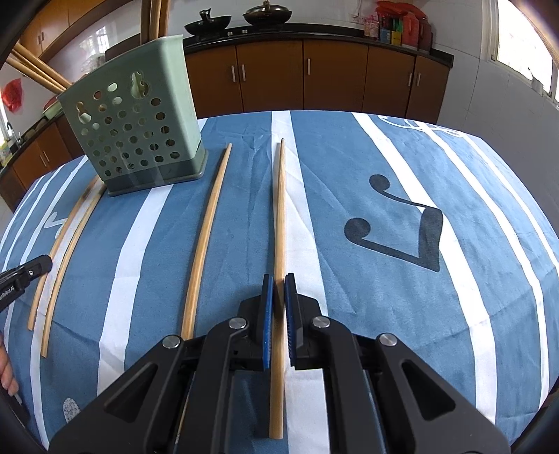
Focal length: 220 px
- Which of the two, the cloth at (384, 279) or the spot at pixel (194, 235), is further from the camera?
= spot at pixel (194, 235)
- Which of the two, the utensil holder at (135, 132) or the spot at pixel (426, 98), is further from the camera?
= spot at pixel (426, 98)
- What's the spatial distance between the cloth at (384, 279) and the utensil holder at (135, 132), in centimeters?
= 23.8
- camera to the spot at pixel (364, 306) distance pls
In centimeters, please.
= 12.0
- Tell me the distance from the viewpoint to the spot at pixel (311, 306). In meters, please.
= 0.093
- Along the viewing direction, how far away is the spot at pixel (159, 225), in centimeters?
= 16.8
